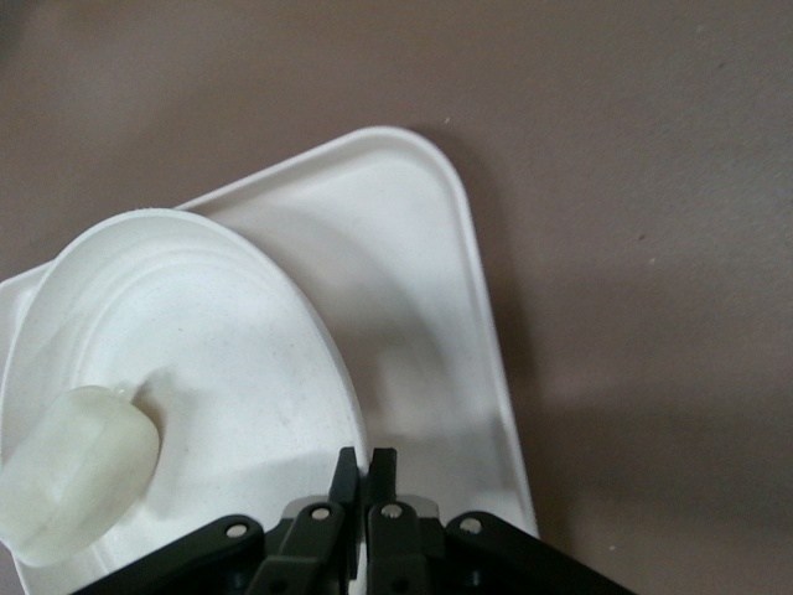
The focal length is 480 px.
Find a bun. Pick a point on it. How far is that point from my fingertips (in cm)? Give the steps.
Where the fingertips would meet: at (368, 474), depth ≈ 16.4 cm
Bun: at (74, 479), depth ≈ 20.3 cm
Forward = object depth - fingertip depth = 20.3 - 16.4 = 3.9 cm
Right of the fingertips ≈ -12.8 cm
Down from the fingertips ≈ 1.7 cm
Straight-line distance = √(forward² + right² + down²) = √(3.9² + (-12.8)² + 1.7²) = 13.5 cm
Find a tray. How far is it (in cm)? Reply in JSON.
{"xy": [421, 299], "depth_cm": 17.4}
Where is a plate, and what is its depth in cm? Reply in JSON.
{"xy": [200, 335], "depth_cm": 20.7}
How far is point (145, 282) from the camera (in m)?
0.210
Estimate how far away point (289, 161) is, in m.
0.190
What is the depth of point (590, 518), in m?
0.154
